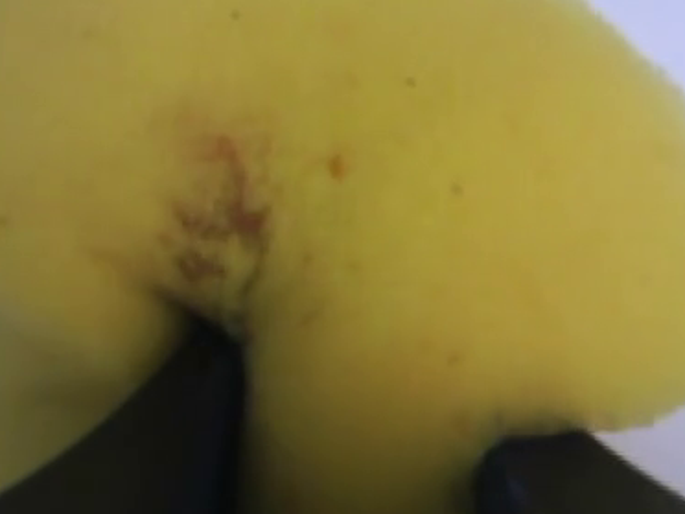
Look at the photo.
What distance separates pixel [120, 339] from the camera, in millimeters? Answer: Around 98 mm.
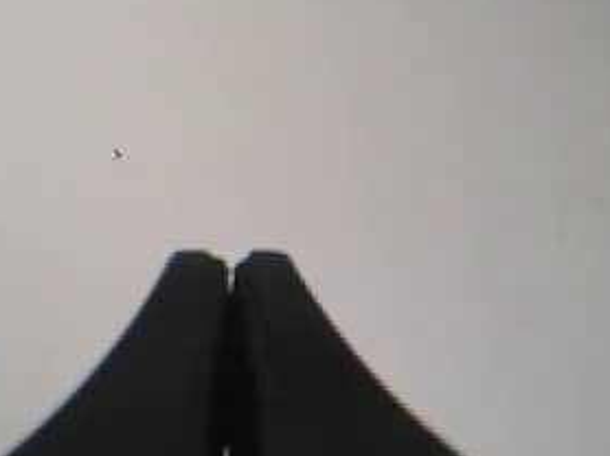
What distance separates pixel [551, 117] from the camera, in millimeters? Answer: Around 480 mm.
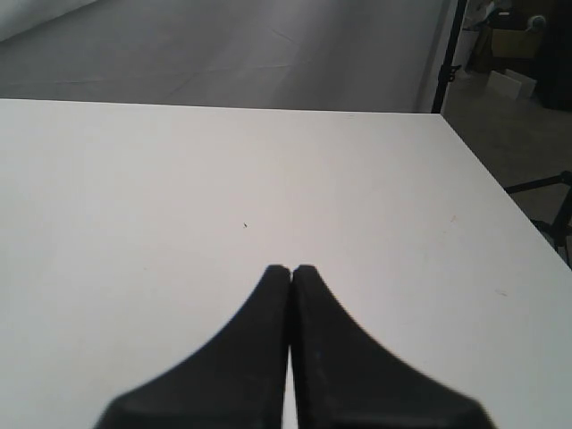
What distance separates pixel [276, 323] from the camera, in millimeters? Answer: Around 85 mm.
